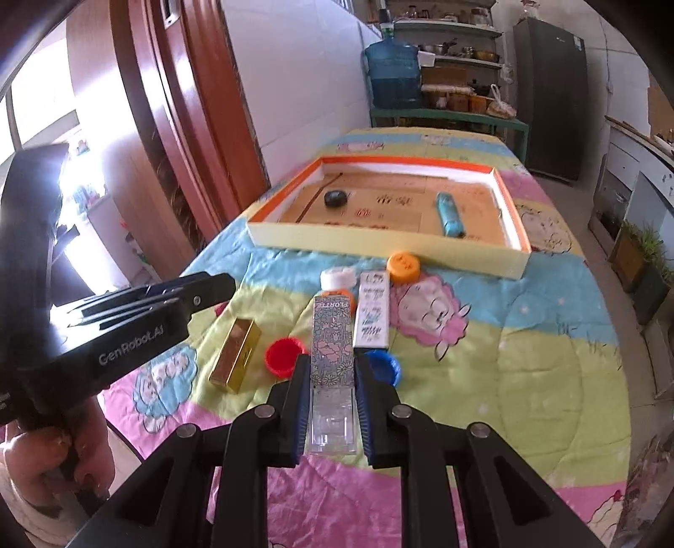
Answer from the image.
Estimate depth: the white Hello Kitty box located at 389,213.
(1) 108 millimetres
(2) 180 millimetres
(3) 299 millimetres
3
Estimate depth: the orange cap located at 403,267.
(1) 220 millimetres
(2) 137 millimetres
1
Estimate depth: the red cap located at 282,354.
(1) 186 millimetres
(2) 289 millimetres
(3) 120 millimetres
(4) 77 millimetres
1
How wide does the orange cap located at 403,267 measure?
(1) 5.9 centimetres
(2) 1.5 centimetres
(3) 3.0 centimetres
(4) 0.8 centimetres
3
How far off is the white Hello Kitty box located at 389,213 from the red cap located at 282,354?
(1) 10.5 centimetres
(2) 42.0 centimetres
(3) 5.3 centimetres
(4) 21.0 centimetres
4
